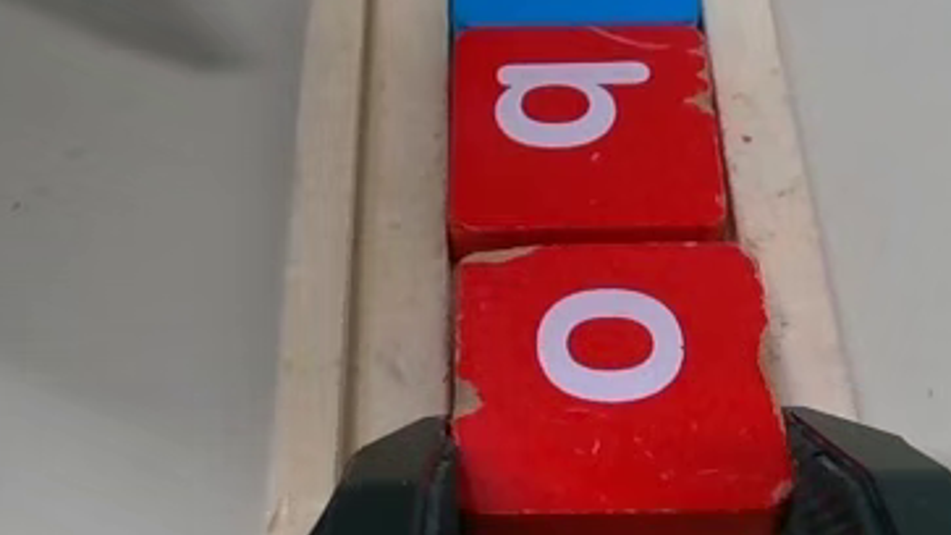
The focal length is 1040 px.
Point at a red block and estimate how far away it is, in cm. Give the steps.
Pixel: (619, 431)
Edge pixels: (457, 401), (771, 401)
Size in pixels = 771 − 457 = 314 px
True size ≈ 2.9 cm
Depth = focal length × true size ÷ size in pixels = 1040 × 2.9 ÷ 314 = 9.6 cm
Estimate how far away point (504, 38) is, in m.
0.126
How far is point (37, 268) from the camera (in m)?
0.122
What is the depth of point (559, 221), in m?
0.112
